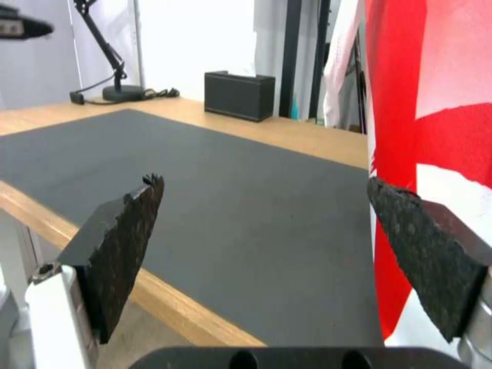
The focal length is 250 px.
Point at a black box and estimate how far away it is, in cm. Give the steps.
Pixel: (233, 95)
Edge pixels: (204, 92), (273, 100)
Size in the image = sqrt((273 - 204)^2 + (100 - 92)^2) = 69 px
Actual size: about 22.3 cm
Distance from the camera = focal length * actual size / size in the image = 250 * 22.3 / 69 = 80.8 cm
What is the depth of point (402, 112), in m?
0.17
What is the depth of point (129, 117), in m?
0.71
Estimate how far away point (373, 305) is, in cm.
24.2
